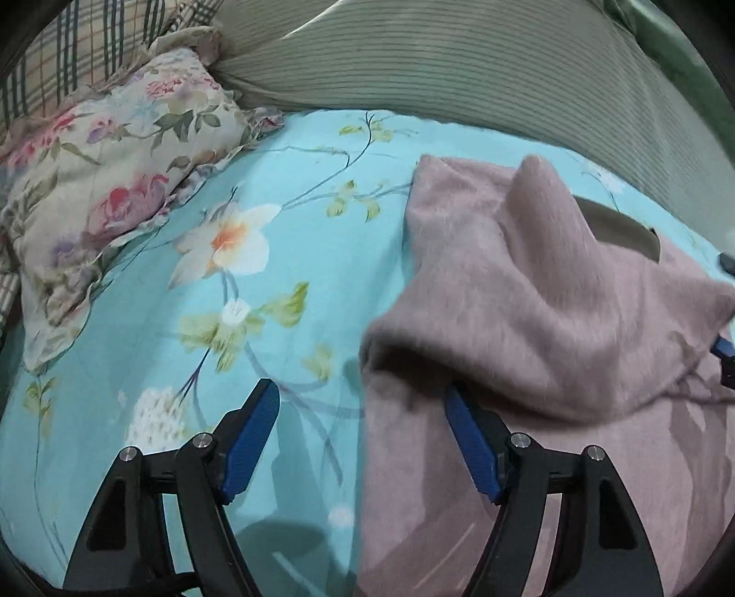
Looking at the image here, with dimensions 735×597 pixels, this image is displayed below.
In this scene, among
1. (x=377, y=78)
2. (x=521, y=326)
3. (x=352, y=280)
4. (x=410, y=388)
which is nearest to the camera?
(x=521, y=326)

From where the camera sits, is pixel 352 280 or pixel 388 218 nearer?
pixel 352 280

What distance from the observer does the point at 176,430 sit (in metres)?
0.116

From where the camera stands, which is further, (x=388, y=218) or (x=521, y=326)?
(x=388, y=218)

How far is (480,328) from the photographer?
0.108m

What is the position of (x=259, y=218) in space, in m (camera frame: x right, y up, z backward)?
(-0.085, 0.075, -0.219)

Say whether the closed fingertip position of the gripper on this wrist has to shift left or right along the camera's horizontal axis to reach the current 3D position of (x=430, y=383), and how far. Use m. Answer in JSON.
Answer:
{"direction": "right", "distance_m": 0.032}

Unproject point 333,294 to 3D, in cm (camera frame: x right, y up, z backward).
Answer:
(-1.6, 0.8, -17.0)

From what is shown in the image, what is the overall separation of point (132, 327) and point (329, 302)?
0.483 ft

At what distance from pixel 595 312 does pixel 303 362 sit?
15.1 cm

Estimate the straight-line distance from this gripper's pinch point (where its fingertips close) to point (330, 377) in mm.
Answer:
17

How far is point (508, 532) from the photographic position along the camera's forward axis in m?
0.040

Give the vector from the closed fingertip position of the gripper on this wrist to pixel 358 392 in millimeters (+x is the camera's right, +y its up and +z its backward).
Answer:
(-1, -6, -3)

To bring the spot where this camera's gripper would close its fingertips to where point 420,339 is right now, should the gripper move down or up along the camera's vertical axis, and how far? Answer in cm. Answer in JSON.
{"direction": "up", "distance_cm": 2.2}

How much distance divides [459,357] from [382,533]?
0.262ft

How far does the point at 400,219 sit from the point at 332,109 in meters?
0.266

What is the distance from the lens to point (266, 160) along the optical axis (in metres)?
0.277

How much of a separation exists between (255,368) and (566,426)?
0.533 ft

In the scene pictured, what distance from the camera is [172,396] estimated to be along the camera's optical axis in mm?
128

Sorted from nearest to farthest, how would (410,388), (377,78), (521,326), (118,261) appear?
(521,326) → (410,388) → (118,261) → (377,78)

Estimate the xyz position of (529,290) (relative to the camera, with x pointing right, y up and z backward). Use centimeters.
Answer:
(7.7, 0.8, -11.3)

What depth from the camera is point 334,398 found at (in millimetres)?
132

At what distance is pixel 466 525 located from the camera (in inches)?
3.41

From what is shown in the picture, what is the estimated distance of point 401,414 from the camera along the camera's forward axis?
0.394 ft

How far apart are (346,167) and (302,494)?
263mm

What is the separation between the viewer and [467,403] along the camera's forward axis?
0.094 m

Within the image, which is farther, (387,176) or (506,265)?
(387,176)
